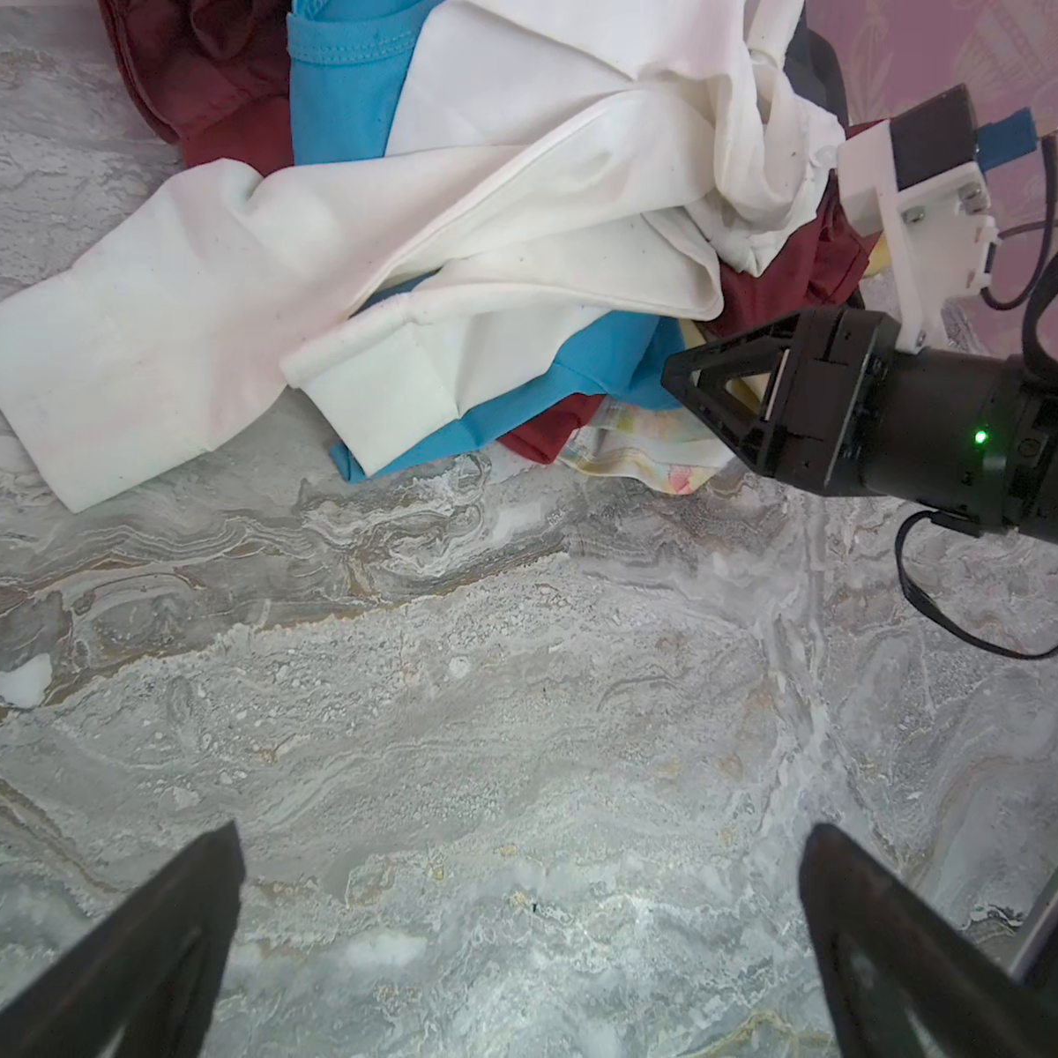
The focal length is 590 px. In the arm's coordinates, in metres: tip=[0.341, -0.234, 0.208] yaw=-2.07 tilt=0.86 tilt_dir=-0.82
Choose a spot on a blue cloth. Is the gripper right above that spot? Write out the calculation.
Blue cloth: at (596, 367)
Going straight down, the gripper lands at: (362, 786)
Offset right in the picture ≈ 0.091 m
Offset up in the picture ≈ 0.183 m
Picture right, in the arm's axes = (cos(yaw), sin(yaw)) = (cos(-2.07), sin(-2.07)) = (-0.479, -0.878)
Picture up, in the arm's axes = (-sin(yaw), cos(yaw)) = (0.878, -0.479)
Move = offset right × picture right + offset up × picture up = 0.091 × (-0.479, -0.878) + 0.183 × (0.878, -0.479) = (0.117, -0.168) m
Goal = tip + move = (0.341, -0.234) + (0.117, -0.168) = (0.458, -0.402) m
Length of the move = √(0.117² + (-0.168)²) = 0.205 m
Lined up (within 0.02 m)? 0.205 ≥ 0.02, so no
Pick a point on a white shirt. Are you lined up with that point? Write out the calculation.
White shirt: at (506, 210)
Going straight down, the gripper lands at: (362, 786)
Offset right in the picture ≈ 0.031 m
Offset up in the picture ≈ 0.223 m
Picture right, in the arm's axes = (cos(yaw), sin(yaw)) = (cos(-2.07), sin(-2.07)) = (-0.479, -0.878)
Picture up, in the arm's axes = (-sin(yaw), cos(yaw)) = (0.878, -0.479)
Move = offset right × picture right + offset up × picture up = 0.031 × (-0.479, -0.878) + 0.223 × (0.878, -0.479) = (0.181, -0.134) m
Goal = tip + move = (0.341, -0.234) + (0.181, -0.134) = (0.522, -0.368) m
Length of the move = √(0.181² + (-0.134)²) = 0.225 m
Lined up (within 0.02 m)? 0.225 ≥ 0.02, so no
